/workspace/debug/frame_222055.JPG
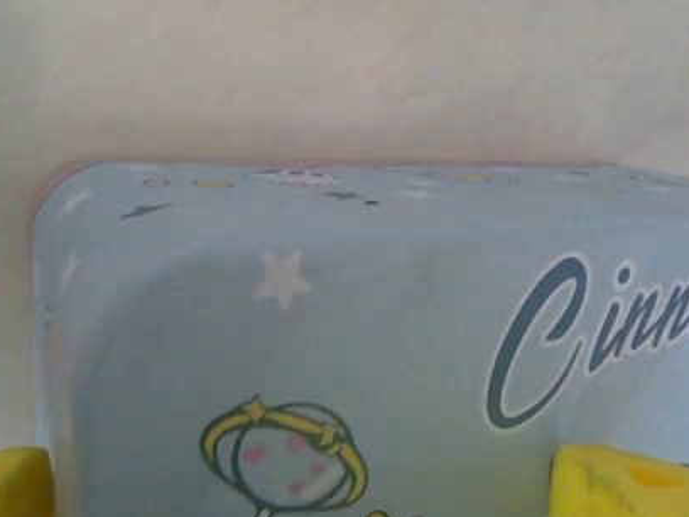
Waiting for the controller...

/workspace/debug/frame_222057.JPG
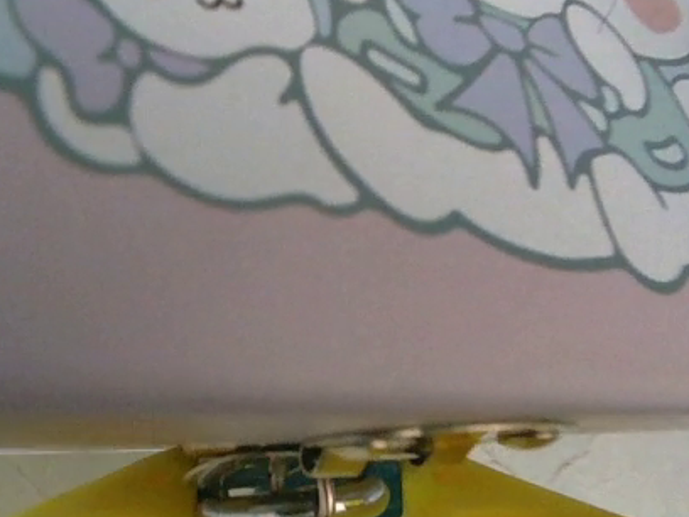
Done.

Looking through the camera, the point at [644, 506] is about 19.4 centimeters away.
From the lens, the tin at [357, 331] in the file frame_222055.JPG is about 7.4 centimeters away.
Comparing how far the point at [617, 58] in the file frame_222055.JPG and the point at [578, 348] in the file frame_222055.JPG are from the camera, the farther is the point at [617, 58] in the file frame_222055.JPG.
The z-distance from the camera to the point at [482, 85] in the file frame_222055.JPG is 16.5 centimeters.
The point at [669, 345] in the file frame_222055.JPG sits 10.1 centimeters from the camera.
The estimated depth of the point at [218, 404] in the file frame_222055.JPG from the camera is 6.8 centimeters.
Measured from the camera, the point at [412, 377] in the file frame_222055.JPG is 7.9 centimeters away.
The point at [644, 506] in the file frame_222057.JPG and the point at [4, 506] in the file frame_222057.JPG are 16.7 centimeters apart.
